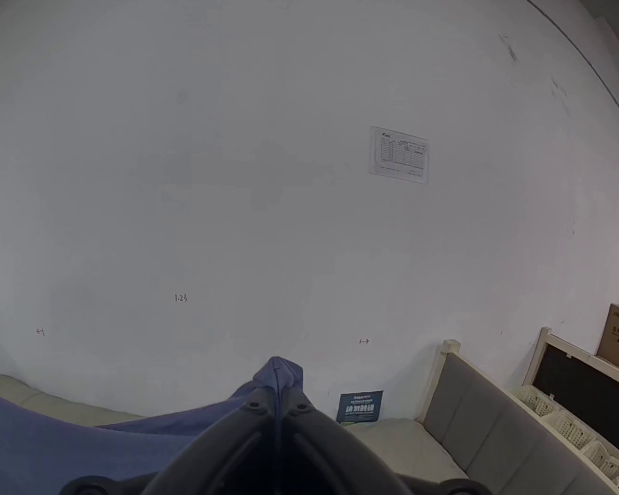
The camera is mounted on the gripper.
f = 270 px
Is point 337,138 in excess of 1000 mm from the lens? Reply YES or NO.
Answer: NO
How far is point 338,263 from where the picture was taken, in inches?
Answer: About 32.5 in
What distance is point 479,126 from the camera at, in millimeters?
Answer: About 890 mm
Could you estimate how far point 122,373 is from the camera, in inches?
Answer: About 27.8 in
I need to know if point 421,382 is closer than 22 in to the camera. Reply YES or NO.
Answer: NO
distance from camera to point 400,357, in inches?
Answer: About 35.5 in
